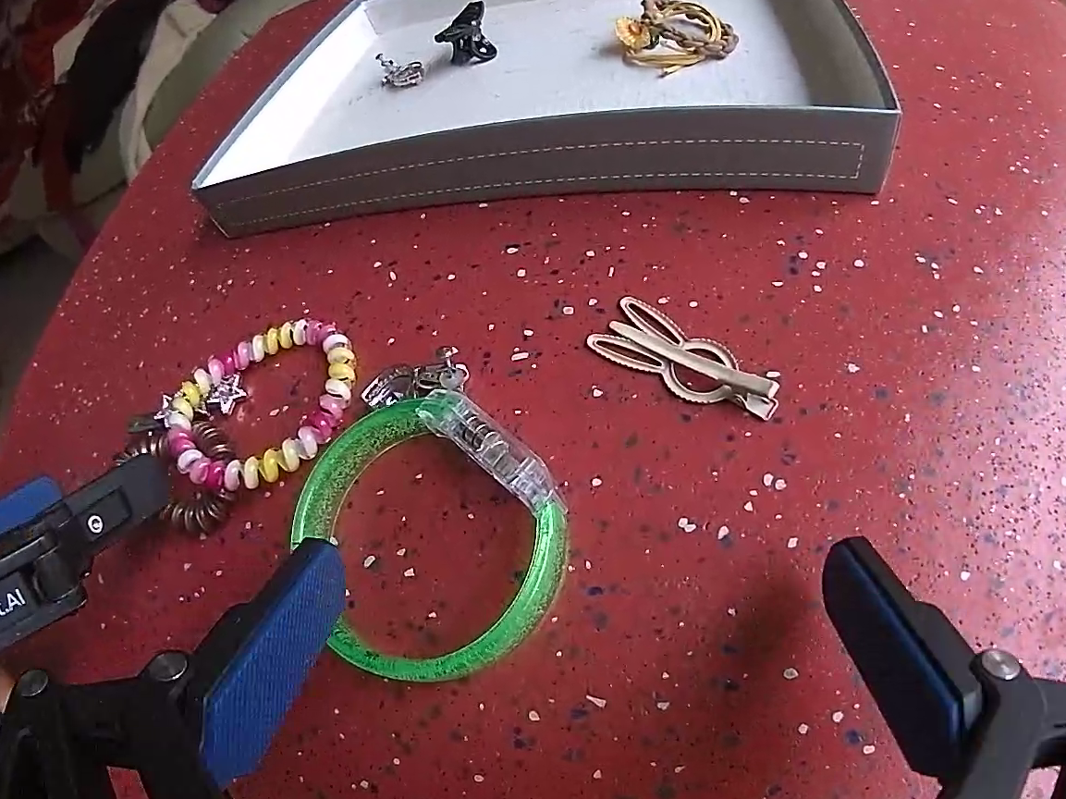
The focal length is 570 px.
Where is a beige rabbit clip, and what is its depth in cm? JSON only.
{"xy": [681, 357], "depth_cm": 15.4}
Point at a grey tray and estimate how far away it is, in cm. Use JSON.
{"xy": [543, 158], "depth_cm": 18.3}
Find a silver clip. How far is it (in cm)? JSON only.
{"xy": [404, 72], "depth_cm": 26.6}
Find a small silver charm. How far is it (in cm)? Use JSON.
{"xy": [413, 385], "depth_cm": 16.1}
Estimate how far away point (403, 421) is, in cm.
15.0
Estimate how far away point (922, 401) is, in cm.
13.6
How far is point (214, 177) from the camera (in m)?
0.22
